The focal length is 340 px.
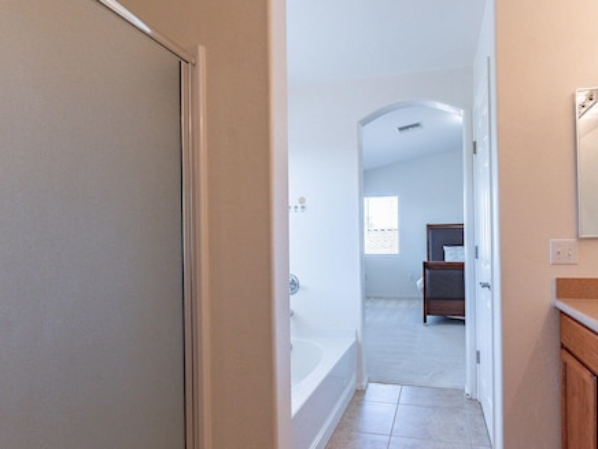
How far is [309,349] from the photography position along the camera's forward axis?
8.63 ft

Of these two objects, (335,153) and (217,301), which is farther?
(335,153)

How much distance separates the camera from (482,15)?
1.92 metres

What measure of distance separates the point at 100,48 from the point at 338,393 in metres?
2.14

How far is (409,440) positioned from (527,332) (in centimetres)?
96

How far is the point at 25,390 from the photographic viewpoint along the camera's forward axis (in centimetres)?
90

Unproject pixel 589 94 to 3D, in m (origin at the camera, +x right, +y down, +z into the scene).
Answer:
(1.33, -0.60, 1.41)

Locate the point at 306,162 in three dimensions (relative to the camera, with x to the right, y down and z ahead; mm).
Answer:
(92, -511, 2914)

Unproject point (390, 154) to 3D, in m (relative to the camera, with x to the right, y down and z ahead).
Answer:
(1.79, -1.32, 6.40)

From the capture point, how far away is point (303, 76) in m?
2.79

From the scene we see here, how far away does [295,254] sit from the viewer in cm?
292

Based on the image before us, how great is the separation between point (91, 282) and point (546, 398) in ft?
6.19

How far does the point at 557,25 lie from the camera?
4.84ft

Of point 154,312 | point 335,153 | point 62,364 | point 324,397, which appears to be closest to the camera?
point 62,364

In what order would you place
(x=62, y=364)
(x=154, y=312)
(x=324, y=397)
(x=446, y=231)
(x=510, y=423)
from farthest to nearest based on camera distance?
(x=446, y=231), (x=324, y=397), (x=510, y=423), (x=154, y=312), (x=62, y=364)

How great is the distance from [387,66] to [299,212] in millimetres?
1321

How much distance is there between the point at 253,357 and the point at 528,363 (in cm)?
127

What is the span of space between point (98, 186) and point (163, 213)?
0.71 feet

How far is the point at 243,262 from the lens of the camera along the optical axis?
126 centimetres

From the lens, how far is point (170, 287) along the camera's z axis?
1.26 meters

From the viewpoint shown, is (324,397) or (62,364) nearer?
(62,364)

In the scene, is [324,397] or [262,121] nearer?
[262,121]

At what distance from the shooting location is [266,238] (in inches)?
48.6
